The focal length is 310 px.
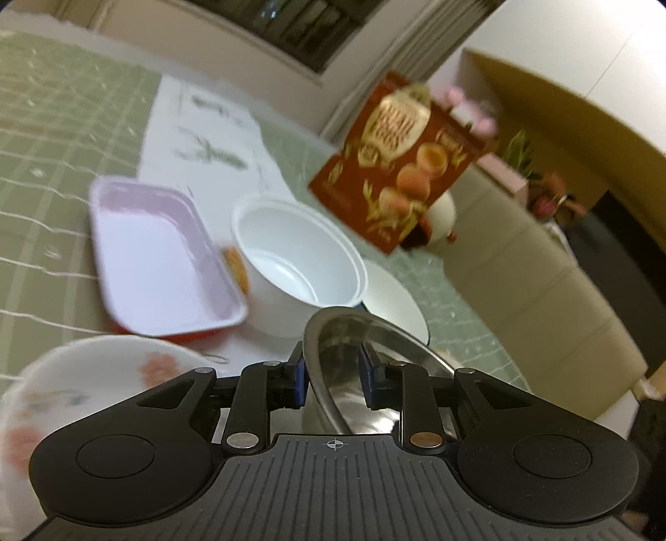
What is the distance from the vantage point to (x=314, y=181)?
0.705 m

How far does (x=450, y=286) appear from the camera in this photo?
845 millimetres

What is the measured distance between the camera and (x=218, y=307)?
0.828 feet

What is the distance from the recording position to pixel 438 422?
0.220ft

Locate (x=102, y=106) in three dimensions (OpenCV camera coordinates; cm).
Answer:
(-38.0, -28.0, 34.9)

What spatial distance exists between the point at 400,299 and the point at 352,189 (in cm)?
32.8

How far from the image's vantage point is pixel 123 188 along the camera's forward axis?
24.6 cm

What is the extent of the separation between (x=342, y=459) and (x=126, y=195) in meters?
0.311

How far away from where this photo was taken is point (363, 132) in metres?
0.636

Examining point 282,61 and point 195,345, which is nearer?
point 195,345

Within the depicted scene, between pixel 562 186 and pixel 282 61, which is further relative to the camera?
pixel 282 61

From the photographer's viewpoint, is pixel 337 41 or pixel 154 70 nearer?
pixel 154 70

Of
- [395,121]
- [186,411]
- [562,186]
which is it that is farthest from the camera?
[562,186]

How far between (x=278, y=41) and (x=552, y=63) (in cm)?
168.1

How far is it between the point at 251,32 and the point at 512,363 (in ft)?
7.344

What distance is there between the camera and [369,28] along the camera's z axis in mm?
1661

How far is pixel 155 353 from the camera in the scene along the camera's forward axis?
6.50 inches

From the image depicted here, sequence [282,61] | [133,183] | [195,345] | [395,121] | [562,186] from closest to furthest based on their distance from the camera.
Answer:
[195,345], [133,183], [395,121], [562,186], [282,61]

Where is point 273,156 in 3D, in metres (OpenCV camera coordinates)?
(-0.139, -0.279, 0.680)

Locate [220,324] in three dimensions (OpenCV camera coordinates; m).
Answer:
(-0.080, 0.034, 0.209)

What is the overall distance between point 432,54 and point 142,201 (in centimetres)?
231.1

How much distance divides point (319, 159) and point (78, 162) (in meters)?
0.791

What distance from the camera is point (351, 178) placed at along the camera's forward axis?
0.651m
